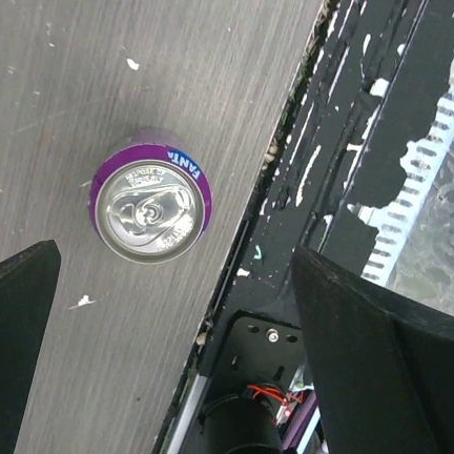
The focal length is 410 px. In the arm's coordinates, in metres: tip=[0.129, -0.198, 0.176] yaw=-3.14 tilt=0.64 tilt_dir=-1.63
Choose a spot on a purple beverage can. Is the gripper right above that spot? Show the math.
Purple beverage can: at (150, 208)
Spot straight below the gripper: (169, 209)
Error right in the image ≈ -0.010 m
Error up in the image ≈ 0.000 m
Image right, in the arm's axes = (cos(yaw), sin(yaw)) = (cos(-3.14), sin(-3.14)) = (-1.000, -0.002)
Image up, in the arm's axes = (-sin(yaw), cos(yaw)) = (0.002, -1.000)
Move = error right · image right + error up · image up = -0.010 · (-1.000, -0.002) + 0.000 · (0.002, -1.000) = (0.010, 0.000) m
Target = tip + move = (0.129, -0.198) + (0.010, 0.000) = (0.139, -0.198) m
Distance to move = √(0.010² + 0.000²) = 0.010 m
Lined up (within 0.02 m)? 0.010 < 0.02, so yes
